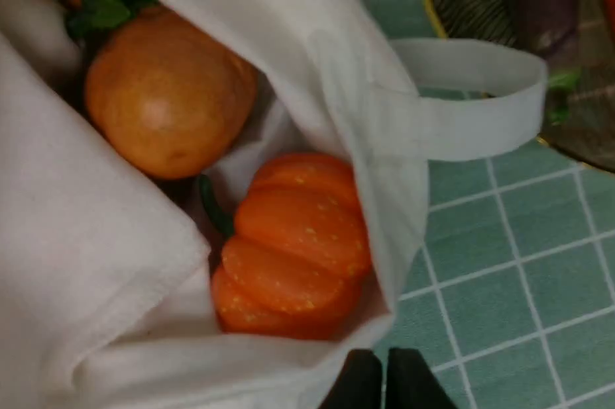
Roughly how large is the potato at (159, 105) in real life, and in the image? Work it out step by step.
Actual size ≈ 5.4 cm
Opposite edges: (123, 157), (209, 36)
Size in the image = √((209 − 123)² + (157 − 36)²) = 148 px
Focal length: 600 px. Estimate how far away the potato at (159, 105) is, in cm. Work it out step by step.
Depth = focal length × actual size ÷ size in the image = 600 × 5.4 ÷ 148 = 21.9 cm
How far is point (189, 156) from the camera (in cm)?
21.7
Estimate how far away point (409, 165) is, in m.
0.226
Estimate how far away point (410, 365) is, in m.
0.106
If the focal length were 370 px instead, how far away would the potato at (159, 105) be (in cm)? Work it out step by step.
Depth = focal length × actual size ÷ size in the image = 370 × 5.4 ÷ 148 = 13.5 cm
